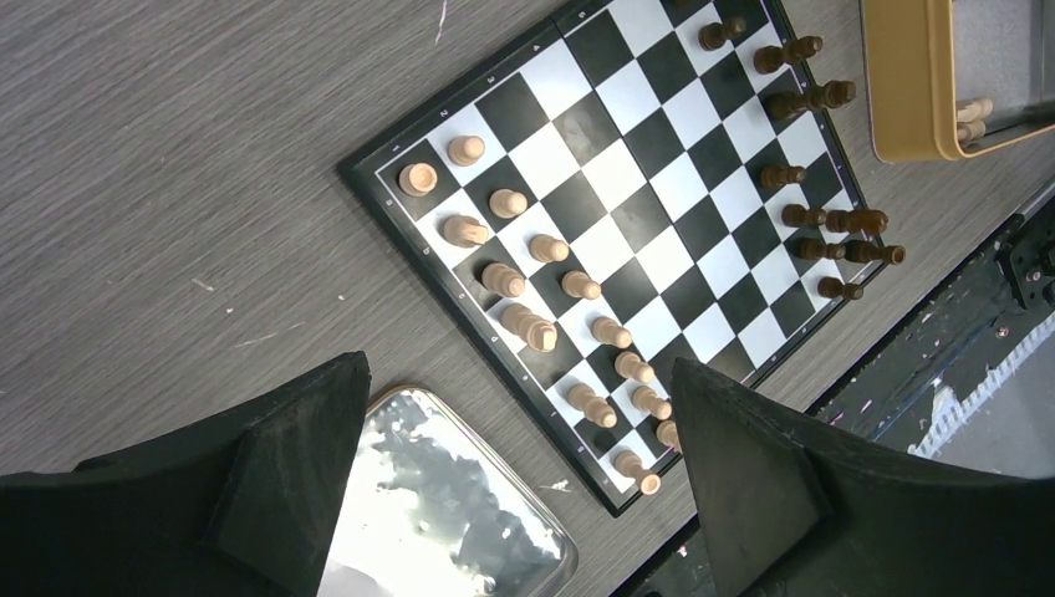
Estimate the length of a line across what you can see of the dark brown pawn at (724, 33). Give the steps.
Actual size ≈ 2.7 cm
Opposite edges: (700, 41), (746, 26)
Apparent size = √((746 − 700)² + (41 − 26)²) = 48 px
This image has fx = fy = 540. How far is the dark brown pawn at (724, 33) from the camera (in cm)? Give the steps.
Distance from the camera = focal length × actual size ÷ apparent size = 540 × 2.7 ÷ 48 = 30.4 cm
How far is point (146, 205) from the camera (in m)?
0.260
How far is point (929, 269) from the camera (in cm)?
44.3
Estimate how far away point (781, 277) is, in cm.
37.2
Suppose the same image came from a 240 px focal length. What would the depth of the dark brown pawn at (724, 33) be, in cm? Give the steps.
Distance from the camera = focal length × actual size ÷ apparent size = 240 × 2.7 ÷ 48 = 13.5 cm
